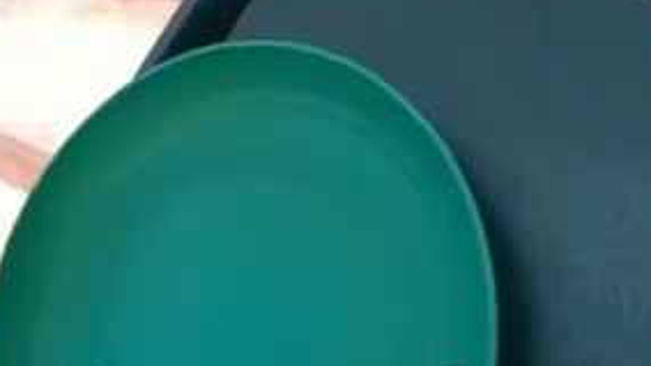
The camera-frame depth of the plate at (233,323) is 12.4 in.
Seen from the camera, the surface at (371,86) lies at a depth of 11.1 in.
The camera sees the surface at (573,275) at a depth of 10.5 in.
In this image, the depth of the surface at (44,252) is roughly 14.2 in.
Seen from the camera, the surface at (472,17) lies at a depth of 12.5 in.
